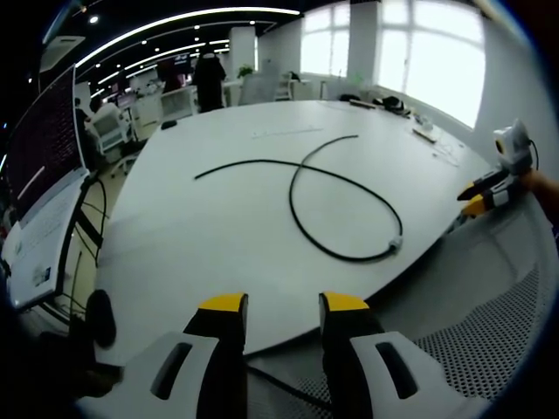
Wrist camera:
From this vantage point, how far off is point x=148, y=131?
roughly 313.3 cm
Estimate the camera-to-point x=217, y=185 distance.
roughly 39.8 cm
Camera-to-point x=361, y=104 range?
roughly 119.4 cm
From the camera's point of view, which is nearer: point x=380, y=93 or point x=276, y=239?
point x=276, y=239
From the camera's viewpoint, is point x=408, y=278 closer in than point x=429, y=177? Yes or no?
yes
